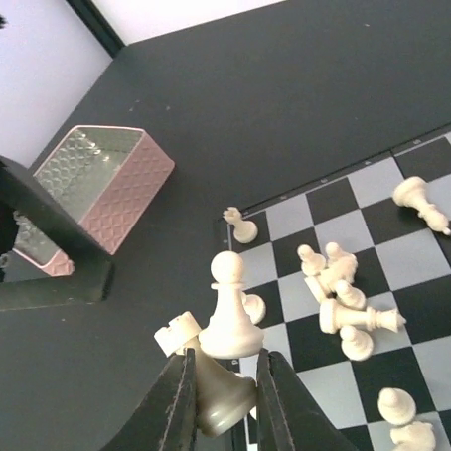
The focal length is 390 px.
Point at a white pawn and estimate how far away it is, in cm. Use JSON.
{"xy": [245, 230], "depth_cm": 28.1}
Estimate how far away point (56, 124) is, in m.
0.744
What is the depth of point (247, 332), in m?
0.089
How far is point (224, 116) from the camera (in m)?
0.425
